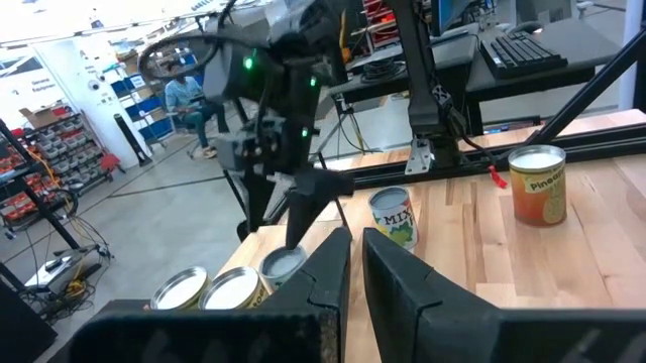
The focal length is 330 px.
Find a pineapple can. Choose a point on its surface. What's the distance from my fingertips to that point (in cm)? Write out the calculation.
Where the fingertips would meet: pixel (356, 241), depth ≈ 11.0 cm
Pineapple can: pixel (538, 184), depth ≈ 43.9 cm
Forward = object depth - fingertip depth = 43.9 - 11.0 = 32.9 cm
Right of the fingertips ≈ 27.8 cm
Down from the fingertips ≈ -2.0 cm
Distance = sqrt(forward^2 + right^2 + down^2) = sqrt(32.9^2 + 27.8^2 + (-2.0)^2) = 43.1 cm
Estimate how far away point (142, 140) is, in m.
5.567
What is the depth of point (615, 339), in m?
0.036
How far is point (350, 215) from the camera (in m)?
0.665
